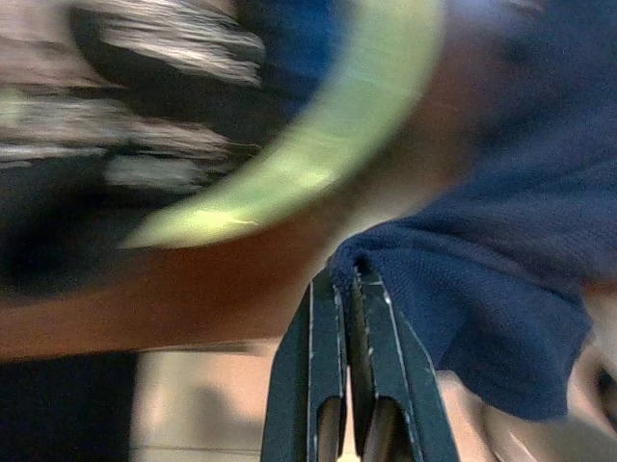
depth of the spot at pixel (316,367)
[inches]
2.8in
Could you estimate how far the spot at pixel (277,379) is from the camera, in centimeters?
7.0cm
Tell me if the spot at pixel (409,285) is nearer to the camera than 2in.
no
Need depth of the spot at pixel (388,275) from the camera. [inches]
4.2in
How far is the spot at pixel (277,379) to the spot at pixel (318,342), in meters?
0.011m
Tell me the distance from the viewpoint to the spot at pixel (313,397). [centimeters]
6.7cm
